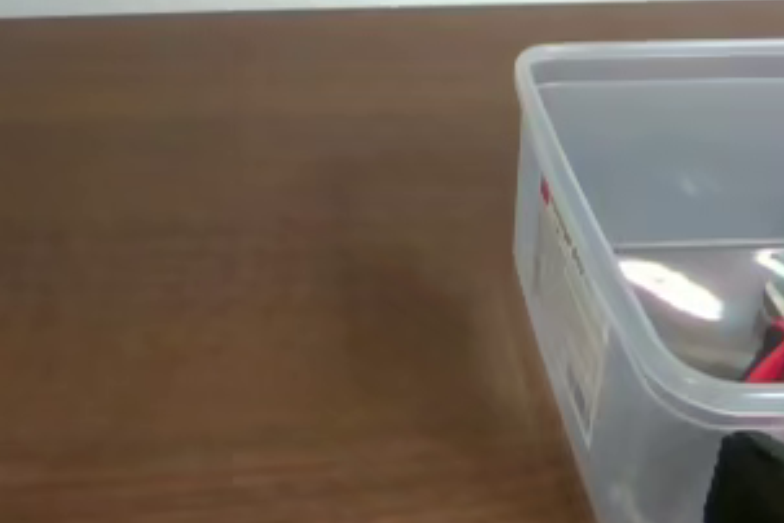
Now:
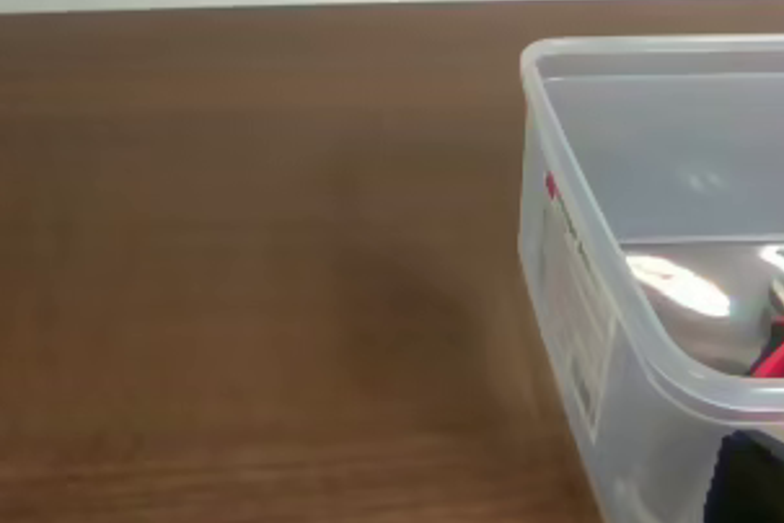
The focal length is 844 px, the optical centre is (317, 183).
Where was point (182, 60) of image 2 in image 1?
[179, 65]
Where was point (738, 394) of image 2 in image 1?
[732, 399]
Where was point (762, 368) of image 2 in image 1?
[756, 373]
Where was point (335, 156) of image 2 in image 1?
[331, 161]
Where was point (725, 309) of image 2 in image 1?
[718, 313]
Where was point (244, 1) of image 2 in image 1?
[241, 6]
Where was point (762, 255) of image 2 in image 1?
[755, 258]
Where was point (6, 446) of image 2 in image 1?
[2, 451]
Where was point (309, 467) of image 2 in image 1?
[305, 471]
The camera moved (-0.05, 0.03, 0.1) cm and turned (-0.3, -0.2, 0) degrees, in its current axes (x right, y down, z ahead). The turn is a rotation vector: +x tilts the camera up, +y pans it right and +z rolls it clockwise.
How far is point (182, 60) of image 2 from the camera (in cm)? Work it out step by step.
In image 1: (179, 65)
Lens distortion: small
With the camera's turn undone = (179, 65) rotated by (0.3, 0.2, 0) degrees = (182, 61)
Shift in y = 61 − 60 = 1 px, too small to triangulate
Depth by eye ≈ 54.6 cm
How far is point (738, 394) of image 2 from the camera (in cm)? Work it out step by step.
In image 1: (732, 399)
Lens distortion: small
With the camera's turn undone = (732, 399) rotated by (0.3, 0.2, 0) degrees = (735, 395)
Shift in x = 735 − 738 = -3 px, too small to triangulate
Depth by eye ≈ 19.5 cm
